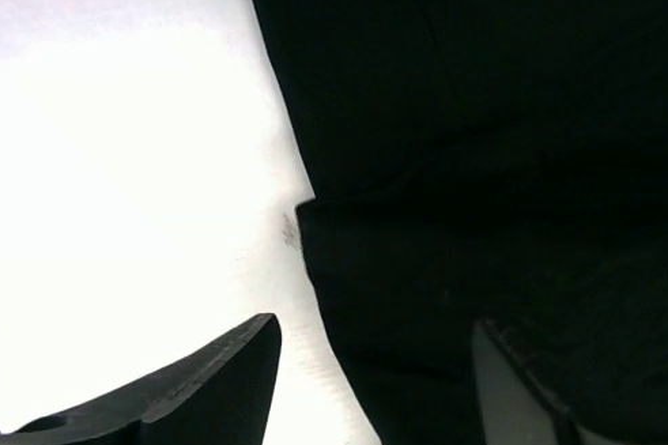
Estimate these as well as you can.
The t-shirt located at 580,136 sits 0.134 m from the gripper's fingertips.
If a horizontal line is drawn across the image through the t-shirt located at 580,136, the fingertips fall below it.
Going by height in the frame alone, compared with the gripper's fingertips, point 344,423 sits lower.
